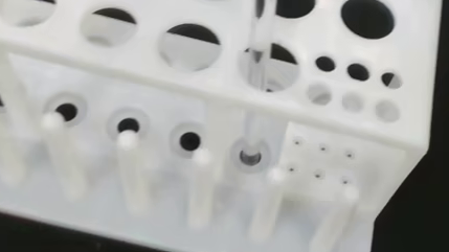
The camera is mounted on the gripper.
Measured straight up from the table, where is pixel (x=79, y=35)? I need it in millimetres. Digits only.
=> 88
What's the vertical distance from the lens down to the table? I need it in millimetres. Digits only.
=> 279
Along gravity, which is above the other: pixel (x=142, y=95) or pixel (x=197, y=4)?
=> pixel (x=197, y=4)
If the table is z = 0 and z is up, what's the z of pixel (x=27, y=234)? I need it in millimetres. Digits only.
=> 0
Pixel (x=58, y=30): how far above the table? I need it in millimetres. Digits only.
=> 88
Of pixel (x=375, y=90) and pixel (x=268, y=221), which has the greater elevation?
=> pixel (x=375, y=90)
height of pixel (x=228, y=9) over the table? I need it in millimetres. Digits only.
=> 88
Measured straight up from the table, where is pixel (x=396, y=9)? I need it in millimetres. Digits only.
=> 89
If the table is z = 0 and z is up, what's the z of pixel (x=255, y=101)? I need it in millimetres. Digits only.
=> 89
